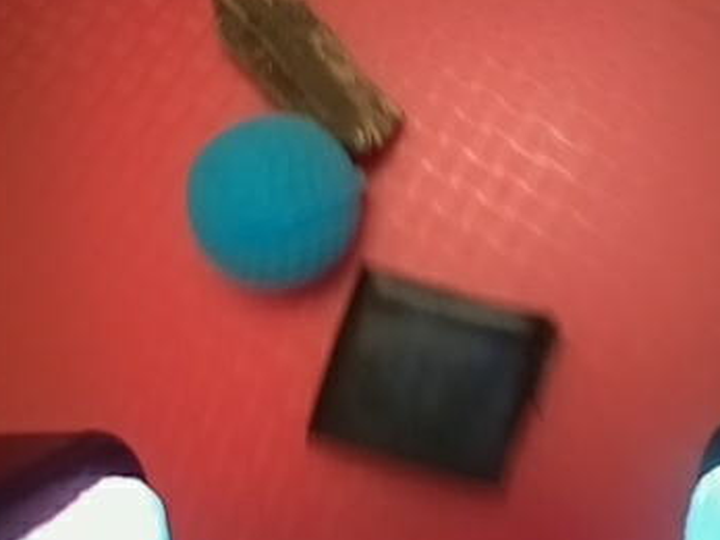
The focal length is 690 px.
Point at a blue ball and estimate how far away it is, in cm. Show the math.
Position in the image: (274, 185)
Endpoints: (225, 133), (325, 271)
Size in pixels = sqrt((325 - 225)**2 + (271 - 133)**2) = 170 px
Physical size ~ 4.0 cm
Depth = focal length * physical size / size in pixels = 690 * 4.0 / 170 = 16.2 cm
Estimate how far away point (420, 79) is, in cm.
19.3
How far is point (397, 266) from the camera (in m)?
0.186
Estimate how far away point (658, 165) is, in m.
0.185
